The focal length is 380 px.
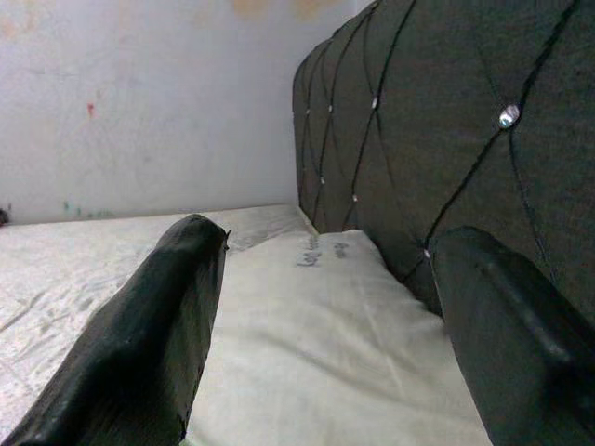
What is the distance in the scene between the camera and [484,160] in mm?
334

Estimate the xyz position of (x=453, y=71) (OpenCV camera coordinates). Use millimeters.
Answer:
(153, -146, 373)

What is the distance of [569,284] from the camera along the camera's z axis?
0.257 metres

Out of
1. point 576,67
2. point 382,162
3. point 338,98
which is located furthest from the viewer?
point 338,98

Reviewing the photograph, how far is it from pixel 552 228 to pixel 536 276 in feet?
0.778

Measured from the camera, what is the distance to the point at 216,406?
273 mm

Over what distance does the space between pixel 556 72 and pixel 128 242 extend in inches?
42.37

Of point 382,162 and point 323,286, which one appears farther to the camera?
point 382,162

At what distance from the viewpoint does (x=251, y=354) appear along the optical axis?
323 millimetres

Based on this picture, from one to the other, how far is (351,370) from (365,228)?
0.408m

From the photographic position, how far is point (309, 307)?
14.98 inches

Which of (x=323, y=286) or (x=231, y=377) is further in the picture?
(x=323, y=286)

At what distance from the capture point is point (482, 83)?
1.087 ft

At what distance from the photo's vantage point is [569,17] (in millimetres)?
246

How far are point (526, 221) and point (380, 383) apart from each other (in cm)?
16.5

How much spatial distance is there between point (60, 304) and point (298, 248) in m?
0.526

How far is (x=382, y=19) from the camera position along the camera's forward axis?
1.797ft

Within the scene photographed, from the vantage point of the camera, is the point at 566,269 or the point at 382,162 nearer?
the point at 566,269

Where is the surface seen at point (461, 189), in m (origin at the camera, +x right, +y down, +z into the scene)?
(0.161, -0.030, 0.373)

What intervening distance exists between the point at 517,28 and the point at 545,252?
0.171 metres

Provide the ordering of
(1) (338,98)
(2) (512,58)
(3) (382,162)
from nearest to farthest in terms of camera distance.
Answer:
1. (2) (512,58)
2. (3) (382,162)
3. (1) (338,98)

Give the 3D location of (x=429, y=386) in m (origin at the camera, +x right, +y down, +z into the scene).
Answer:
(0.092, 0.117, 0.265)

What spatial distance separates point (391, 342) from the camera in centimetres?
31.4
